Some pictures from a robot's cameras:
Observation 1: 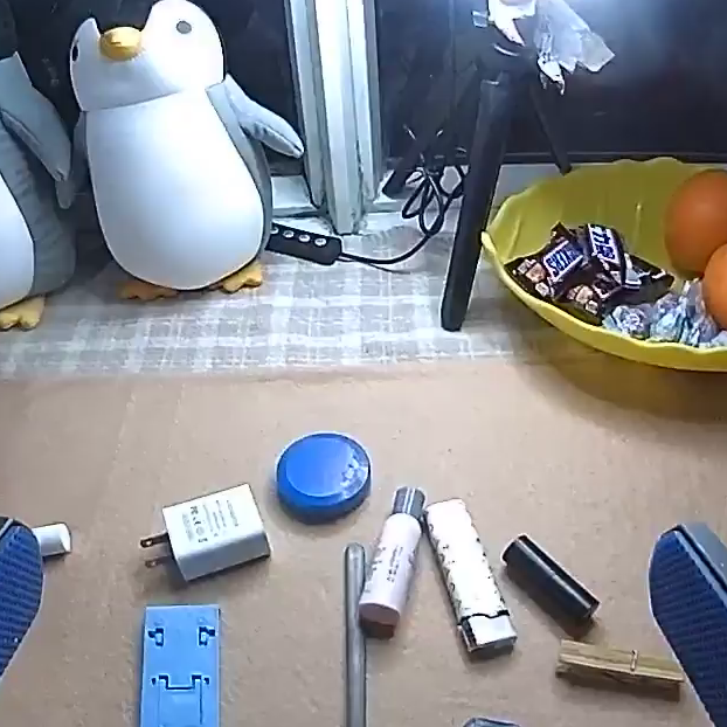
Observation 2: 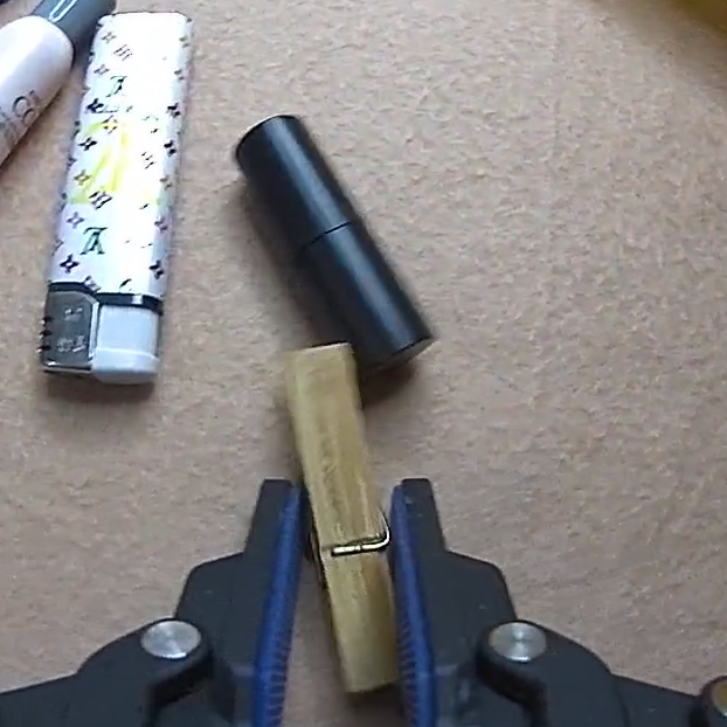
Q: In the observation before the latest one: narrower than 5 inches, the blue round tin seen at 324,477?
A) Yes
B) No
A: A)
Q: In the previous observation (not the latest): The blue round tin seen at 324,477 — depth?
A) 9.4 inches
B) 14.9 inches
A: B)
